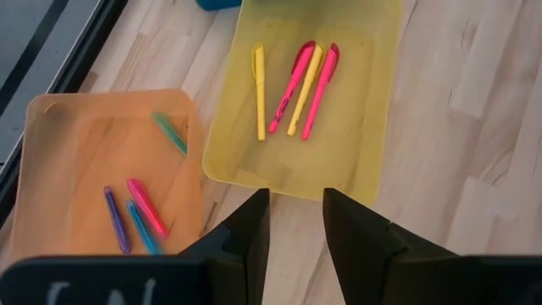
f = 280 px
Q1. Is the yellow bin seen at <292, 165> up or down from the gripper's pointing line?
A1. down

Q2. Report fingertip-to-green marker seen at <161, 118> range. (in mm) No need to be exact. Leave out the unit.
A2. 308

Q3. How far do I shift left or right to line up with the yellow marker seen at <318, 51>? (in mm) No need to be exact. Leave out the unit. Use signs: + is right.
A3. 50

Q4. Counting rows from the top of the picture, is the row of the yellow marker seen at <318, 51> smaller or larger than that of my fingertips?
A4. smaller

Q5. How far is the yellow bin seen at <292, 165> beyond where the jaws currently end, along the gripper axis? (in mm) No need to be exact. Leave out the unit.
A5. 234

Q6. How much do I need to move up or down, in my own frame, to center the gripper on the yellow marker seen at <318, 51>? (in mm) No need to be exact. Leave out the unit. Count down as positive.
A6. -61

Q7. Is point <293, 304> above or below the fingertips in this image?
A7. below

